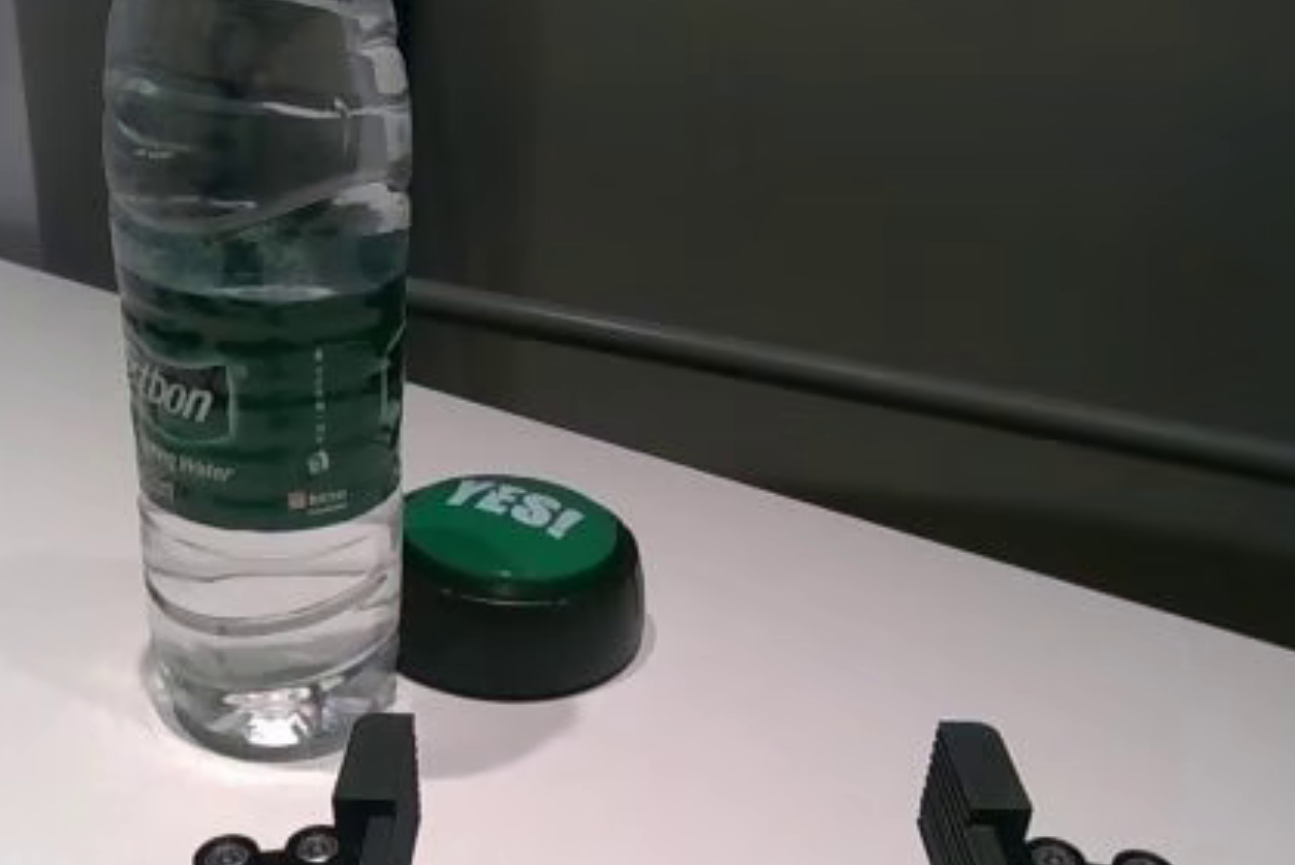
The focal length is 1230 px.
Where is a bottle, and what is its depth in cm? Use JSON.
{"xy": [258, 131], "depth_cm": 23.0}
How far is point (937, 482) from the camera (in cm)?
92.2
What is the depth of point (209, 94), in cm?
22.5
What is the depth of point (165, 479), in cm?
27.0
